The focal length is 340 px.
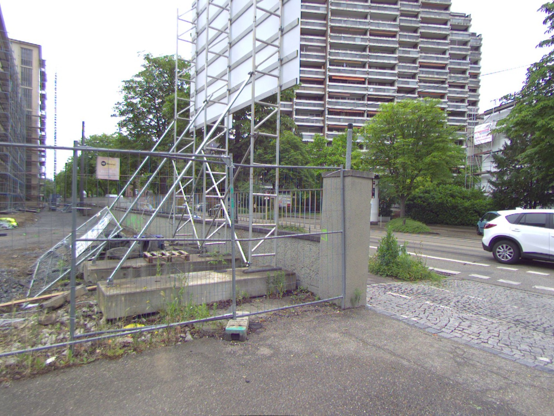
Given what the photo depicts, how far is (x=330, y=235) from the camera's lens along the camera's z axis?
16.9 feet

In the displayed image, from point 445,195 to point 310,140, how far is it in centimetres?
2520

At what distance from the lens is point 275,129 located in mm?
6044

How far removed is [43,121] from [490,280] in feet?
242

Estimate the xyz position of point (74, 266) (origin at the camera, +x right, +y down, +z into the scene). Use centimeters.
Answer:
(-403, 112, 662)

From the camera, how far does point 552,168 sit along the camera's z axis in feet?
68.6

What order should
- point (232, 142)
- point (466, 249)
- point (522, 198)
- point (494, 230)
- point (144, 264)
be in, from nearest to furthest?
point (144, 264) < point (494, 230) < point (466, 249) < point (232, 142) < point (522, 198)

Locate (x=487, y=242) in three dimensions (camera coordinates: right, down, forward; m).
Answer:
(6.78, 1.07, 11.27)

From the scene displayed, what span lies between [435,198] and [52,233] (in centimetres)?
2860

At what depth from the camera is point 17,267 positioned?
7.11 m

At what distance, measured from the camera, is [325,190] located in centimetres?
524

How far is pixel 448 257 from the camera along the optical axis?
11581mm

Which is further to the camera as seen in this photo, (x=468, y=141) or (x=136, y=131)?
(x=468, y=141)

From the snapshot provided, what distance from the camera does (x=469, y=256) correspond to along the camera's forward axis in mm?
11634

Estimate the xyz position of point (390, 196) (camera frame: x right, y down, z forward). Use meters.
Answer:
(11.41, -1.11, 34.96)

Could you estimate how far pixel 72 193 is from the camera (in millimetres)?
3272

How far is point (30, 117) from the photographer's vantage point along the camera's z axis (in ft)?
201

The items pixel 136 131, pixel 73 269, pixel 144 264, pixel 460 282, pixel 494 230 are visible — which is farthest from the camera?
pixel 136 131

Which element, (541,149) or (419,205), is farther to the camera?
(419,205)

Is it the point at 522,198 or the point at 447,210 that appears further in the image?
the point at 447,210

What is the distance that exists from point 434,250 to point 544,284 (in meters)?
4.82

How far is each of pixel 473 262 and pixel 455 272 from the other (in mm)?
1793

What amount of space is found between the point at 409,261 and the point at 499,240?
182 inches
